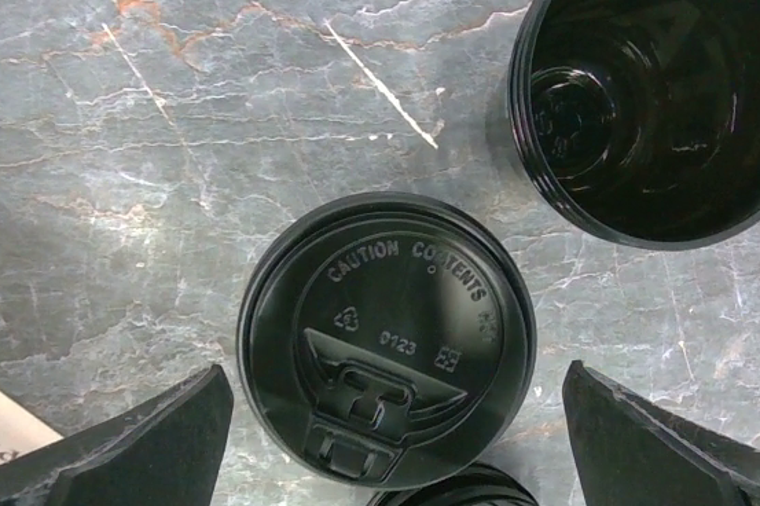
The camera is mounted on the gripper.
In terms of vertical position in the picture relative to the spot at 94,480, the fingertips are further up.
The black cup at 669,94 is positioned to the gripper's right.
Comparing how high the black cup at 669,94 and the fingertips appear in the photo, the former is higher.
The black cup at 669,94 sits 22.1cm from the camera.
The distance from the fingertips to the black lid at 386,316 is 2.4cm.
